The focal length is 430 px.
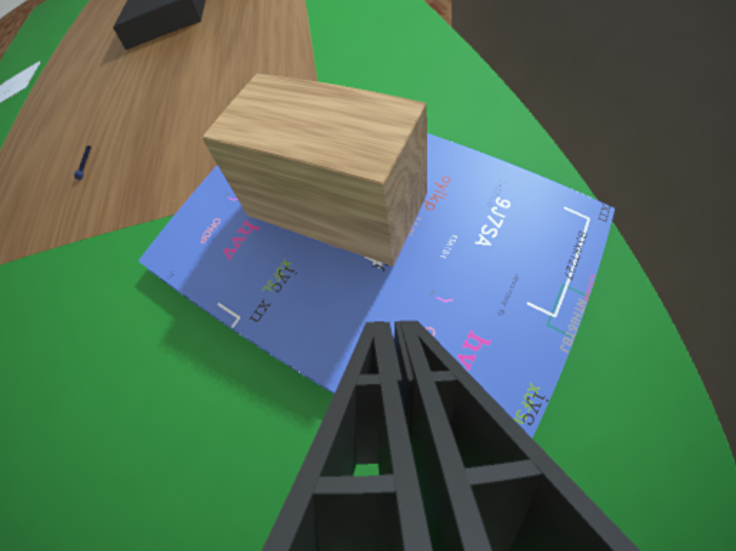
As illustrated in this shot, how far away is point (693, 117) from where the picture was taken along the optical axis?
365 millimetres

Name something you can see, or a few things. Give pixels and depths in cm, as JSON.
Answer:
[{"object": "card", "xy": [9, 87], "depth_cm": 33.7}, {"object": "bolt", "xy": [82, 164], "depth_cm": 23.6}, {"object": "block", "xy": [326, 162], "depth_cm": 13.0}, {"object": "book", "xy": [452, 273], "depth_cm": 16.7}, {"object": "box", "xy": [162, 9], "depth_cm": 28.6}]

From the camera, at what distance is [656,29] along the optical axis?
0.36 m

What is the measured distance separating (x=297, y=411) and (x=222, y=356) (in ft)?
0.14

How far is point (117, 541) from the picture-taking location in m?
0.14

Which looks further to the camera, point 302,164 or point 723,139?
point 723,139

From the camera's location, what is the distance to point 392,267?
0.17 m

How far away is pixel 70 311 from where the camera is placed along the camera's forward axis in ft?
0.63

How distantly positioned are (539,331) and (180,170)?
0.670 feet

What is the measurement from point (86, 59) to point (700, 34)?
633 millimetres

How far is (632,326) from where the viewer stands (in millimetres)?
158

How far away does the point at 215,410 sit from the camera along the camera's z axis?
16.2 centimetres

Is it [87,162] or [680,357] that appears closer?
[680,357]

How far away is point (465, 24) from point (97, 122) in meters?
0.82

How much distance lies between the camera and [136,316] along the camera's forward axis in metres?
0.19

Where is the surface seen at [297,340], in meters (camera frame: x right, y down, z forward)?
(-0.027, 0.025, 0.162)

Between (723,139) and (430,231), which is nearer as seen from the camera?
(430,231)

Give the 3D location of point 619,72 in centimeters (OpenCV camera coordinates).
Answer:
(33.8, -26.4, 45.5)
